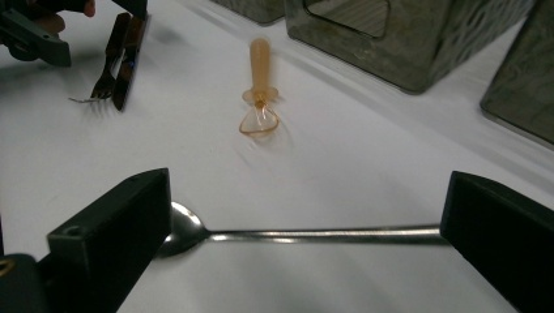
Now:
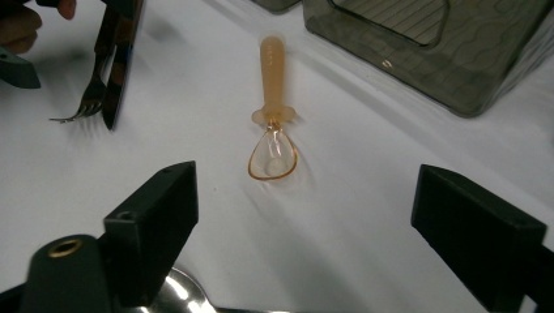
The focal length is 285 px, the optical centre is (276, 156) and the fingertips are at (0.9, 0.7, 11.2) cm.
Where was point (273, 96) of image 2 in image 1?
[260, 79]
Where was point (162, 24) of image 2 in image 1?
[167, 31]
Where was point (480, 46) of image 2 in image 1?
[413, 35]
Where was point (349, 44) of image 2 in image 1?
[323, 45]
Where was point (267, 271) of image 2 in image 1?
[253, 204]
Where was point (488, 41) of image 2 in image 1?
[418, 31]
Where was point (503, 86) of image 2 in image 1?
[436, 69]
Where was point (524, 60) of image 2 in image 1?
[447, 48]
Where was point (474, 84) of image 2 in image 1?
[414, 66]
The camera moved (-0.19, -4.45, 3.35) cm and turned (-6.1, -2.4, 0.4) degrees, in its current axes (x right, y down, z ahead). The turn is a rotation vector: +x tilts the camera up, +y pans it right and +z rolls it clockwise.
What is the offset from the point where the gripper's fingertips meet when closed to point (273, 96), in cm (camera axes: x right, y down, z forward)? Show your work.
In image 1: (260, 79)
Lens distortion: small
Without the rotation = (260, 79) rotated by (6.1, 2.4, -0.4) degrees = (271, 46)
Disparity in y = 46 - 96 = -50 px
Pixels from centre = 46 - 156 = -110 px
Depth = (focal length * move down - pixels from centre * move ahead) / disparity = (285 * (-4.45) - (-110) * 3.35) / (-50) = (-1268.25 - (-368.5)) / (-50) = -899.75 / (-50) = 18.0 cm
Right of the camera = (x - centre x) * depth / focal length = (273 - 276) * 18.0 / 285 = -0.2 cm
Down from the camera = (y - centre y) * depth / focal length = (96 - 156) * 18.0 / 285 = -3.8 cm
From the fingertips = (right, down, depth) - fingertips = (-0.2, -3.8, 18.0) - (0.9, 0.7, 11.2) = (-1.1, -4.5, 6.8) cm
Between the fingers? no
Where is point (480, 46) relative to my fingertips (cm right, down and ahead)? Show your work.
In image 1: (413, 35)
Lens distortion: small
Without the rotation = (413, 35) rotated by (6.1, 2.4, -0.4) degrees = (435, -7)
Disparity in y = -7 - 46 = -53 px
Pixels from centre = -7 - 156 = -163 px
Depth = (focal length * move down - pixels from centre * move ahead) / disparity = (285 * (-4.45) - (-163) * 3.35) / (-53) = (-1268.25 - (-546.05)) / (-53) = -722.2 / (-53) = 13.6 cm
Right of the camera = (x - centre x) * depth / focal length = (480 - 276) * 13.6 / 285 = 9.7 cm
Down from the camera = (y - centre y) * depth / focal length = (46 - 156) * 13.6 / 285 = -5.2 cm
From the fingertips = (right, down, depth) - fingertips = (9.7, -5.2, 13.6) - (0.9, 0.7, 11.2) = (8.8, -5.9, 2.4) cm
Between the fingers? no
